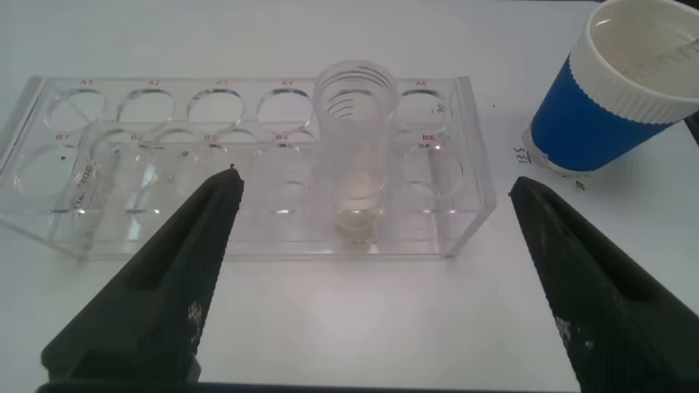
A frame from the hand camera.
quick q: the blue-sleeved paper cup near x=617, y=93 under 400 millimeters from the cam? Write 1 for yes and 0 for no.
1

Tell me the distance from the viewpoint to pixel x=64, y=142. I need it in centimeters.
17.5 centimeters

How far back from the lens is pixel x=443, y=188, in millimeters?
171 millimeters

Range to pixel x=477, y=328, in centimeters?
20.7 centimeters

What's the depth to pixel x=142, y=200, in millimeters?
169 millimeters

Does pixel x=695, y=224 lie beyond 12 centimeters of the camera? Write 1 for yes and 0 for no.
1

